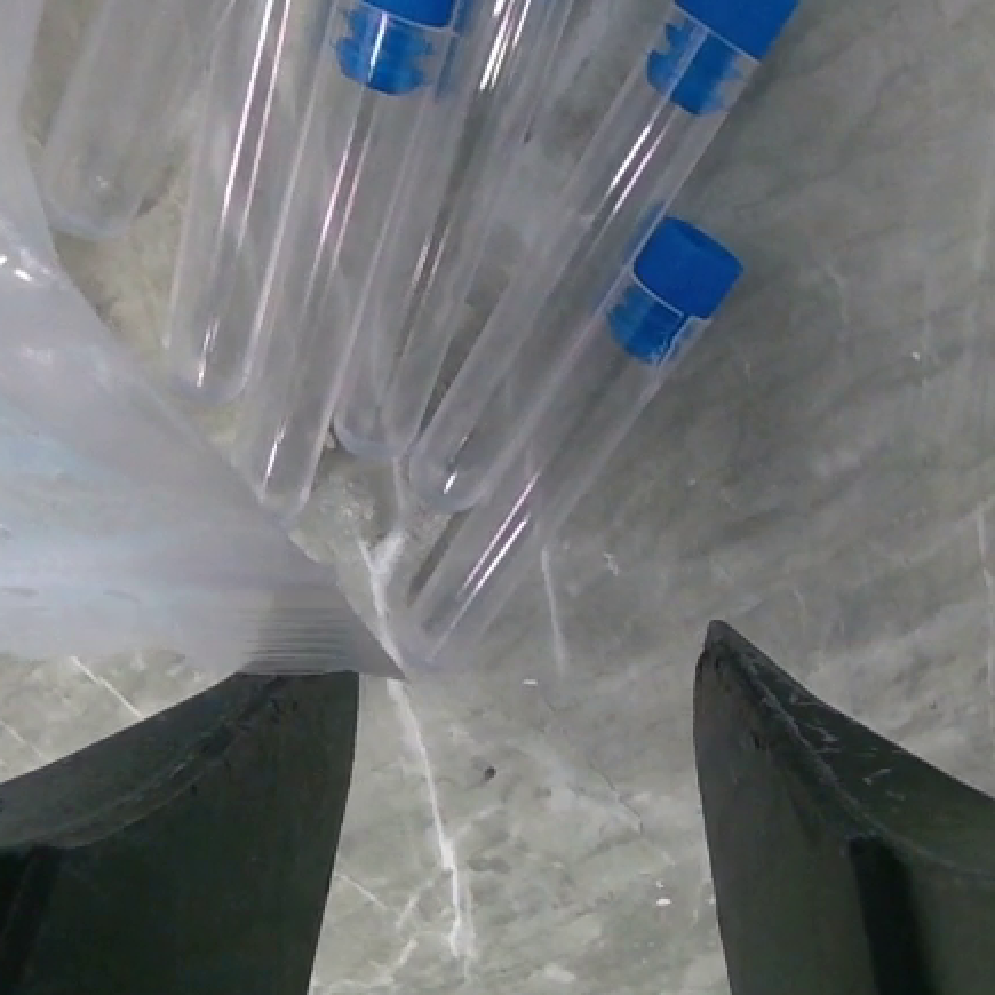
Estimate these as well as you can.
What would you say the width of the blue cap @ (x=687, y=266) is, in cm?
1.2 cm or so.
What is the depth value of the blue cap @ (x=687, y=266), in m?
The blue cap @ (x=687, y=266) sits about 0.131 m away.
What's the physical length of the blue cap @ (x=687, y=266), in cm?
I'd say 1.9 cm.
